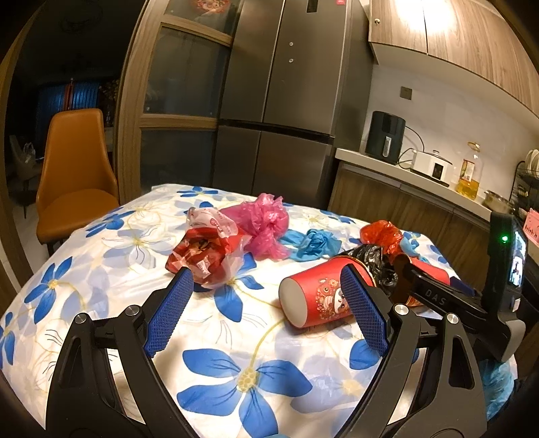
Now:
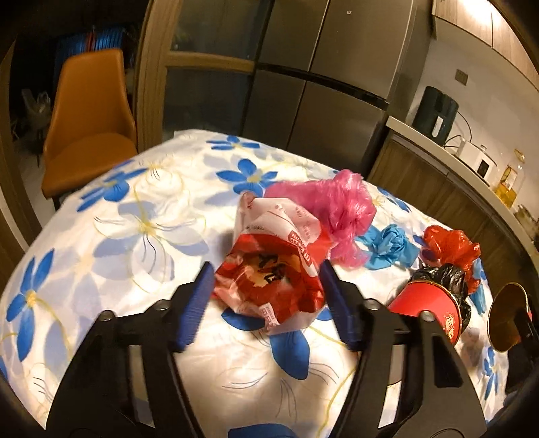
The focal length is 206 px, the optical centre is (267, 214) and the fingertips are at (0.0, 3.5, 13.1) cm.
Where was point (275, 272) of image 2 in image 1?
[206, 246]
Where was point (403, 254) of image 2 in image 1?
[326, 248]
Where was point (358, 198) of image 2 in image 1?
[274, 210]
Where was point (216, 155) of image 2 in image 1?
[183, 200]
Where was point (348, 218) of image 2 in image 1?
[264, 222]
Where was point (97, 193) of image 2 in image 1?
[99, 226]
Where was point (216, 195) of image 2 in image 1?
[182, 224]
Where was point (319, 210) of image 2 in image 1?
[246, 222]
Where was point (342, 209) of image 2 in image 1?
[261, 218]
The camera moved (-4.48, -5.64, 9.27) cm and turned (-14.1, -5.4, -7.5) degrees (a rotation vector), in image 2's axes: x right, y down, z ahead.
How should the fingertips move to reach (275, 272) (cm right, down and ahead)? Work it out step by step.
In image 1: (206, 246)
Lens distortion: small
With the camera's turn undone = (206, 246) rotated by (14.1, 5.4, 7.5) degrees = (227, 188)
Shift in y = 188 - 272 = -84 px
Pixels from centre = 188 - 214 = -26 px
Depth = (focal length * move down - pixels from centre * move ahead) / shift = (206 * (-5.64) - (-26) * 9.27) / (-84) = (-1161.84 - (-241.02)) / (-84) = -920.82 / (-84) = 11.0 cm
Right of the camera = (x - centre x) * depth / focal length = (275 - 267) * 11.0 / 206 = 0.4 cm
Down from the camera = (y - centre y) * depth / focal length = (272 - 214) * 11.0 / 206 = 3.1 cm
Offset = (right, down, depth) - fingertips = (0.4, 3.1, 11.0) - (0.0, 3.5, 13.1) = (0.4, -0.4, -2.1) cm
Between the fingers? yes
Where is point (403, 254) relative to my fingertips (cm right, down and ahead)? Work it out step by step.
In image 1: (326, 248)
Lens distortion: too large to triangulate
Depth by eye ≈ 20.1 cm
Right of the camera ≈ 16.0 cm
Down from the camera ≈ 4.7 cm
Offset = (right, down, depth) - fingertips = (16.0, 4.7, 20.1) - (0.0, 3.5, 13.1) = (16.0, 1.2, 7.0) cm
Between the fingers? no
